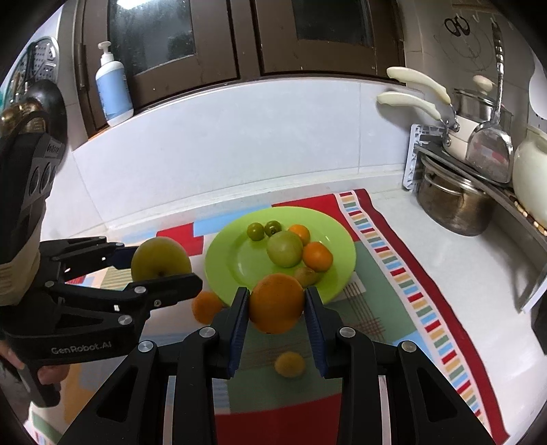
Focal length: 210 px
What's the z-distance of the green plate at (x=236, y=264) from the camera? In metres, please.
0.311 m
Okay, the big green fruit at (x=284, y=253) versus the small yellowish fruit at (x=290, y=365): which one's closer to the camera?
the small yellowish fruit
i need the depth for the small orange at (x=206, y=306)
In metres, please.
0.225 m
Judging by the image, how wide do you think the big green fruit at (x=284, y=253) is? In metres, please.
0.048 m
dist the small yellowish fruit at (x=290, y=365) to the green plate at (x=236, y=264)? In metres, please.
0.175 m
